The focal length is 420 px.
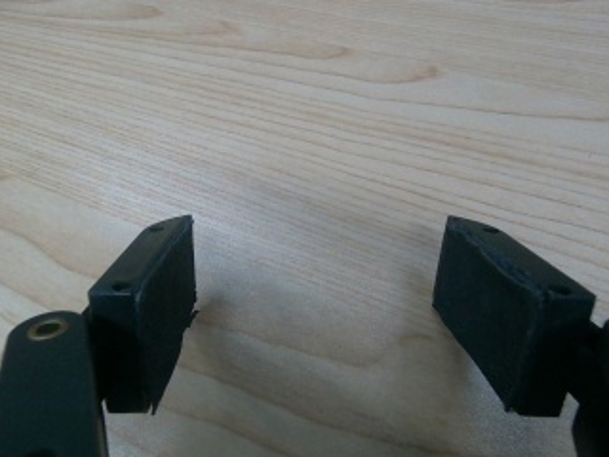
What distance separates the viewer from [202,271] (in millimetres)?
113

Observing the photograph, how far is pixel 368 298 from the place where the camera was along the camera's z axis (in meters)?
0.109

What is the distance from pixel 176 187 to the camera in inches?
4.98

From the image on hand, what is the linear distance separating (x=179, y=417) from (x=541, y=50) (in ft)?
0.557

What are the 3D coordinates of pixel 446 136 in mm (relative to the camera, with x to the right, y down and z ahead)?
(45, -30, 136)

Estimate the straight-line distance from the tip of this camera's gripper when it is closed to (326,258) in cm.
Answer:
0.6

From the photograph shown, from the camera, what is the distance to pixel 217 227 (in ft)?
0.392

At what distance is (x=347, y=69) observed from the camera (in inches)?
5.98

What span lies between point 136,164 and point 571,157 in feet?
0.447

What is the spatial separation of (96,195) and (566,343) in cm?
12.4

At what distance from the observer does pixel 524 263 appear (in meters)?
0.070

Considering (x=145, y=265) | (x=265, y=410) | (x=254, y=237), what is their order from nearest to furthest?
(x=145, y=265), (x=265, y=410), (x=254, y=237)

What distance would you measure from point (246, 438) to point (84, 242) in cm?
7.2

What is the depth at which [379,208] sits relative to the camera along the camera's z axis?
4.82 inches

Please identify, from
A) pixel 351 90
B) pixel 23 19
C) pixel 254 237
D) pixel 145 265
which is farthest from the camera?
pixel 23 19

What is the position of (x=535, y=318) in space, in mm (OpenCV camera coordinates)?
(34, 13, 63)

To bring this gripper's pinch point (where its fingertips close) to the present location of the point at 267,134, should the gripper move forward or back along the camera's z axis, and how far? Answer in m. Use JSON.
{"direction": "forward", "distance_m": 0.024}

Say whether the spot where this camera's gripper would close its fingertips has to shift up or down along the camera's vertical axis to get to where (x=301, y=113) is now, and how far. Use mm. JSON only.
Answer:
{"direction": "up", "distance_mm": 46}

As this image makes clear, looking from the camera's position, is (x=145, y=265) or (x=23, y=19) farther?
(x=23, y=19)

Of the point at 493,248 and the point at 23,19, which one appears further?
the point at 23,19

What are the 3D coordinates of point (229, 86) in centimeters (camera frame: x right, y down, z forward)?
(-2.7, -5.2, 14.8)

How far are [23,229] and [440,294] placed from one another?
0.396ft

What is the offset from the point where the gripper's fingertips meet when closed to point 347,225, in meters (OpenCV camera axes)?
(0.011, -0.007, 0.007)

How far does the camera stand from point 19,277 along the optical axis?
0.366ft

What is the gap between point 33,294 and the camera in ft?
0.358
